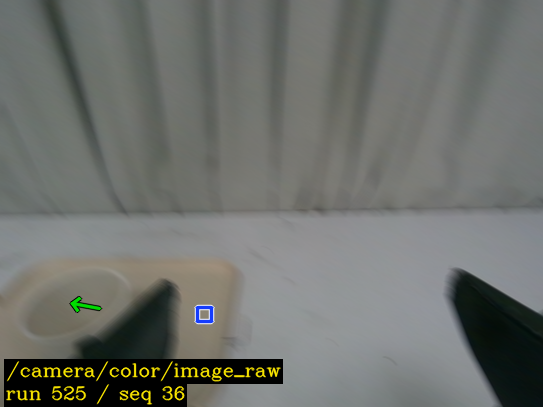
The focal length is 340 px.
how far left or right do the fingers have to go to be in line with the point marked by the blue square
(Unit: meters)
left: 0.094

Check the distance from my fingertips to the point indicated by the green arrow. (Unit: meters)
0.366

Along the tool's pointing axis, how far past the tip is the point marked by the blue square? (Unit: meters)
0.228

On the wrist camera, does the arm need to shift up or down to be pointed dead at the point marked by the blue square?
down

